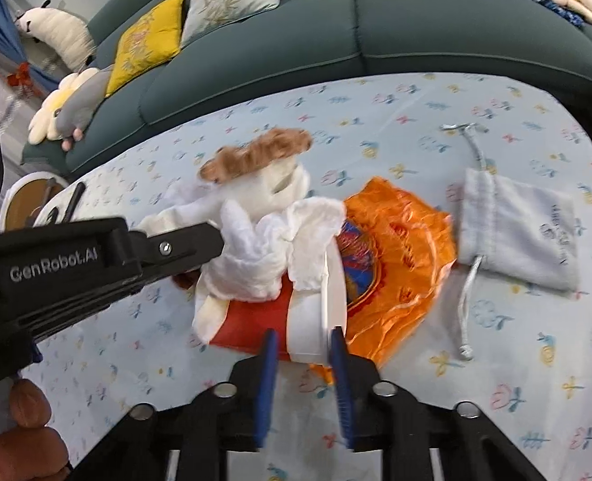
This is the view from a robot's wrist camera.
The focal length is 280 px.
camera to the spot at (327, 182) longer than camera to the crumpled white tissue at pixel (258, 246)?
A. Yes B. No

A

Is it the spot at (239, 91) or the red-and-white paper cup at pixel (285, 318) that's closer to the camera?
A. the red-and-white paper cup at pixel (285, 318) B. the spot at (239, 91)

A

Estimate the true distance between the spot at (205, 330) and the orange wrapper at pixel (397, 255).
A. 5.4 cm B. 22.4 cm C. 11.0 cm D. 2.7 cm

C

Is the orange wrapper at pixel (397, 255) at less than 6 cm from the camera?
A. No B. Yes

A

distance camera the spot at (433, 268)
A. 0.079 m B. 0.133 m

B

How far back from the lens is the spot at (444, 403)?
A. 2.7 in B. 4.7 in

B

